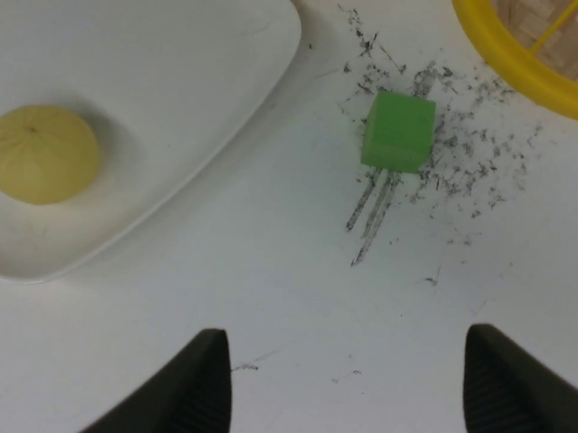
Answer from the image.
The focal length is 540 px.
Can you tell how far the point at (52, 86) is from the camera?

Approx. 337 mm

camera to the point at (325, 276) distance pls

Approx. 320 mm

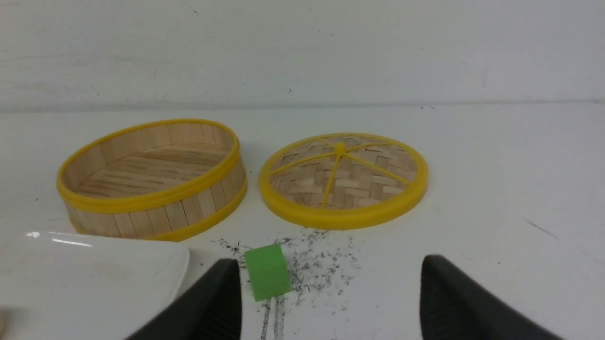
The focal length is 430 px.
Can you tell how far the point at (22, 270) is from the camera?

Approx. 460 mm

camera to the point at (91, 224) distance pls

Approx. 479 mm

